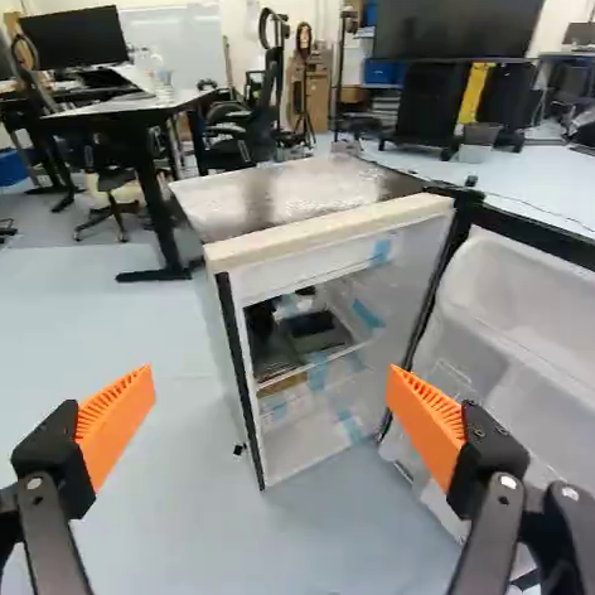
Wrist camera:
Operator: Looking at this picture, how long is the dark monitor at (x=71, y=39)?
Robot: roughly 0.53 m
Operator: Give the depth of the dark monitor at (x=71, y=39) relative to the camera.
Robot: roughly 1.76 m
